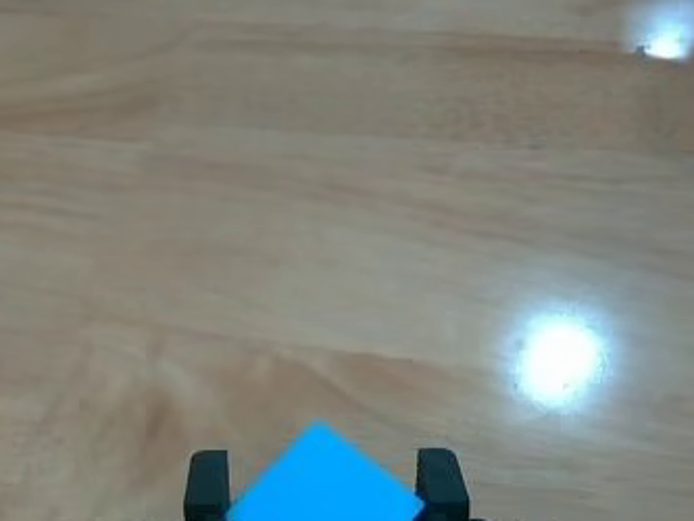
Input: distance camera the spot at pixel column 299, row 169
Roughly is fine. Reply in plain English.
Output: Close to 28 cm.
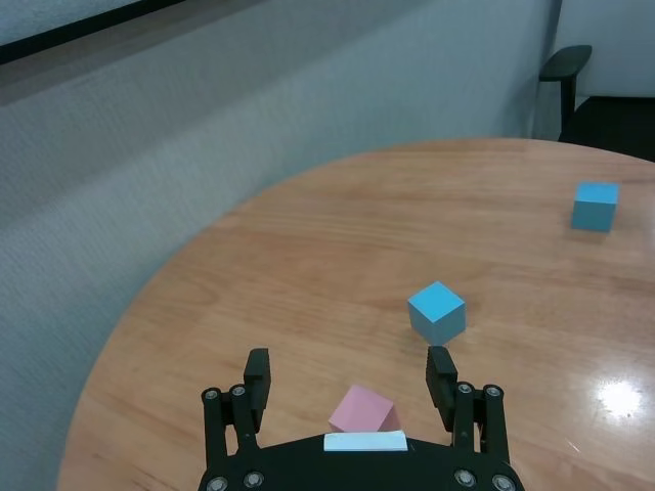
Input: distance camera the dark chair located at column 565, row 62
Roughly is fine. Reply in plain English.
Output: Close to 105 cm.
